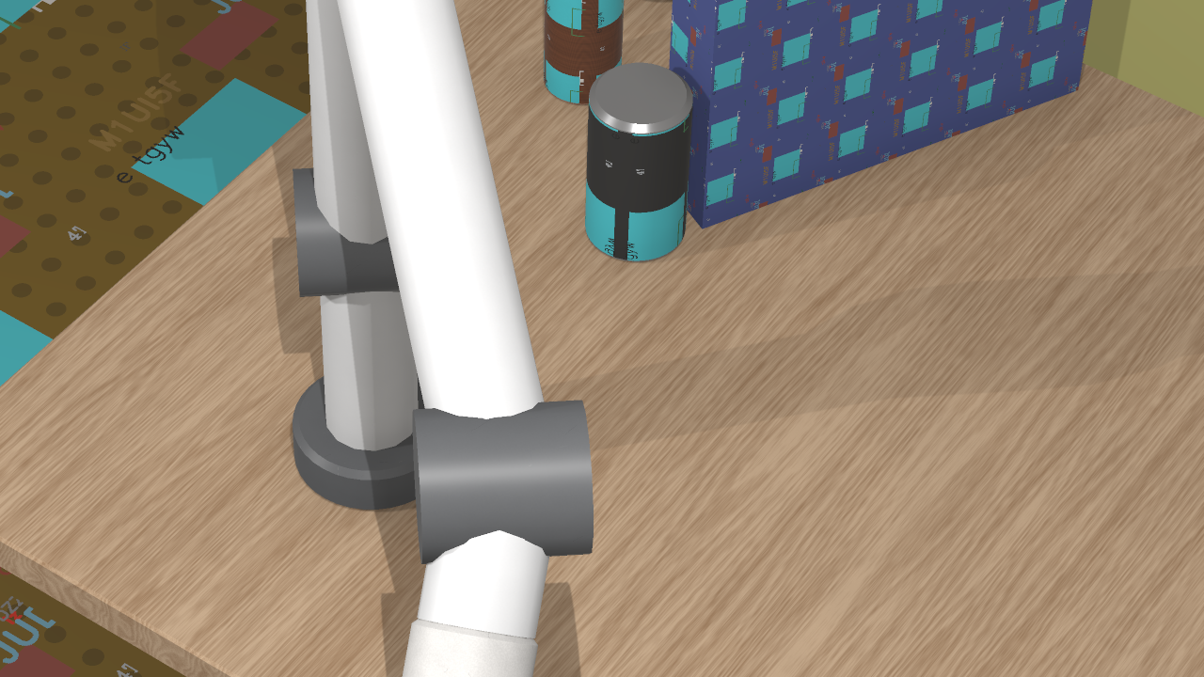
Input: Need depth of the can located at column 638, row 161 from the camera.
A. 1.13 m B. 2.23 m
Output: B
Input: What distance separates pixel column 909, row 453 from the can located at column 638, row 161?
A. 0.25 m B. 0.41 m C. 0.66 m
Output: A
Input: What distance is pixel column 146, row 302 from the camera at?
A. 4.65 m B. 3.24 m C. 1.58 m D. 2.26 m
Output: D
Input: Let me know the depth of pixel column 691, row 208.
A. 2.32 m B. 3.41 m
Output: A
Input: Please report the distance between the lens and pixel column 580, row 95.
A. 4.52 m B. 2.39 m
Output: B
Input: How far from the camera would you say pixel column 372, row 371 is?
A. 2.08 m B. 3.72 m C. 1.16 m D. 6.64 m
Output: A
